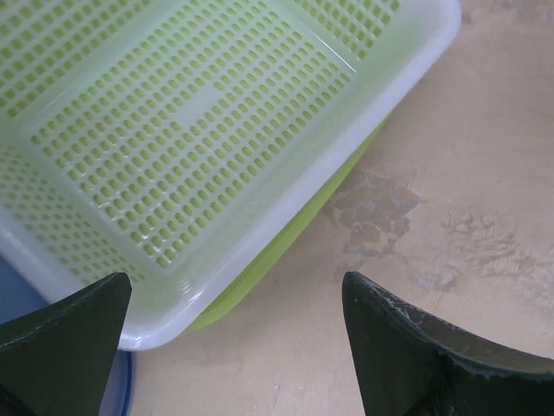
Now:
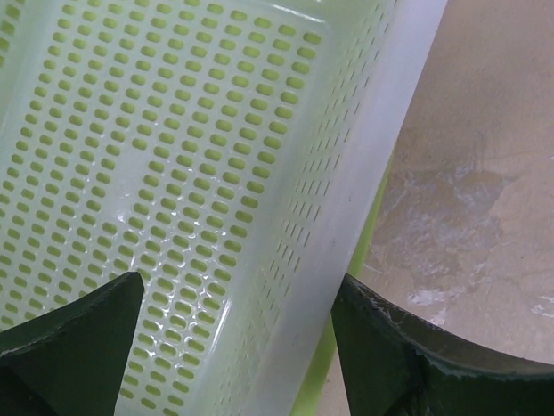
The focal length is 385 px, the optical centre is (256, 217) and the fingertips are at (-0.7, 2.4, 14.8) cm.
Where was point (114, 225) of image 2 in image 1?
[179, 126]
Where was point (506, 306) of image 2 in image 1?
[397, 273]
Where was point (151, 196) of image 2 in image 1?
[212, 119]
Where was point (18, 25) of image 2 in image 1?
out of view
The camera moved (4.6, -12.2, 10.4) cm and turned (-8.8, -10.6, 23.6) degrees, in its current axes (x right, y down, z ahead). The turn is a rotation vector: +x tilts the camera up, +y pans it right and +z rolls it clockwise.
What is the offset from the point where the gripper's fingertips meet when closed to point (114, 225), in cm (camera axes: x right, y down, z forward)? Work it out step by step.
Same point in image 1: (179, 126)
Lens distortion: small
With the camera's turn undone = (179, 126) rotated by (8.8, 10.6, -23.6) degrees = (205, 91)
Parallax in y = 91 - 225 = -134 px
Pixels from centre = 91 - 217 = -126 px
Depth = (focal length * move down - pixels from centre * move ahead) / parallax = (385 * (-12.2) - (-126) * 10.4) / (-134) = (-4697 - (-1310.4)) / (-134) = -3386.6 / (-134) = 25.3 cm
Right of the camera = (x - centre x) * depth / focal length = (114 - 256) * 25.3 / 385 = -9.3 cm
Down from the camera = (y - centre y) * depth / focal length = (225 - 217) * 25.3 / 385 = 0.5 cm
From the fingertips = (right, down, depth) - fingertips = (-9.3, 0.5, 25.3) - (-0.7, 2.4, 14.8) = (-8.6, -1.9, 10.5) cm
Would closing now pinch that exact spot? no
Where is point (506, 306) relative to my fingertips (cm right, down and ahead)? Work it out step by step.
Same point in image 1: (397, 273)
Lens distortion: small
With the camera's turn undone = (397, 273) rotated by (8.8, 10.6, -23.6) degrees = (483, 135)
Parallax in y = 135 - 306 = -171 px
Pixels from centre = 135 - 217 = -82 px
Depth = (focal length * move down - pixels from centre * move ahead) / parallax = (385 * (-12.2) - (-82) * 10.4) / (-171) = (-4697 - (-852.8)) / (-171) = -3844.2 / (-171) = 22.5 cm
Right of the camera ≈ 14.8 cm
Down from the camera ≈ 5.3 cm
From the fingertips = (right, down, depth) - fingertips = (14.8, 5.3, 22.5) - (-0.7, 2.4, 14.8) = (15.5, 2.9, 7.7) cm
Would closing now pinch that exact spot? no
